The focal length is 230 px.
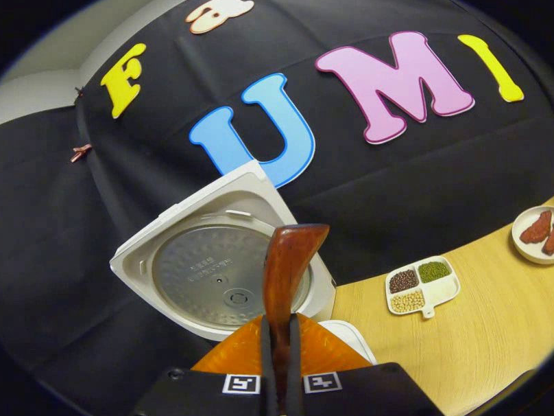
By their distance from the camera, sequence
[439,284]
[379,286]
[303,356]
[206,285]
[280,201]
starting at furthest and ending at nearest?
[379,286], [439,284], [206,285], [280,201], [303,356]

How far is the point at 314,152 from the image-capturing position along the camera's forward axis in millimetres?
535

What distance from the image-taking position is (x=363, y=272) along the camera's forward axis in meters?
0.611

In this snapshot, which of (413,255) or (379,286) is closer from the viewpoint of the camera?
(379,286)

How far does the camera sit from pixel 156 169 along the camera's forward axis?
58.1 cm

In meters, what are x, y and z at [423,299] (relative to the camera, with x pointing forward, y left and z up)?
(0.334, -0.294, -0.204)

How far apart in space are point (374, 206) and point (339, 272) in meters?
0.249

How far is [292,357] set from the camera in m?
0.076

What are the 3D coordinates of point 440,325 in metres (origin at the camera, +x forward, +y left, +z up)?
(0.256, -0.295, -0.235)

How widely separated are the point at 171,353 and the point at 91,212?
2.487 ft

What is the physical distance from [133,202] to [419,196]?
835mm

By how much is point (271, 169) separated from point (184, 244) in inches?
15.64

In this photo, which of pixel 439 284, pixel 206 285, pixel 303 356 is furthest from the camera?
pixel 439 284

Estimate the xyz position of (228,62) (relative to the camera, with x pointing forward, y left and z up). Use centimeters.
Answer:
(48.8, 13.7, 47.4)

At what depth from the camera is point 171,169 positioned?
58.3 cm

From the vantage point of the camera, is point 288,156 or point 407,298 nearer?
point 407,298

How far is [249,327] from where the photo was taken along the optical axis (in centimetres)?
11.1

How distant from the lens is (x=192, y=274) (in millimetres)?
223

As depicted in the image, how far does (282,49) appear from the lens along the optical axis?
44.9cm

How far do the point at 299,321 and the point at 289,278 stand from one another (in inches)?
1.51

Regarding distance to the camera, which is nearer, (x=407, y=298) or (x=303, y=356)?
(x=303, y=356)

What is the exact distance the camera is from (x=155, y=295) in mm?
223

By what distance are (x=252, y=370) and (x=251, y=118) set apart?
57.9 cm
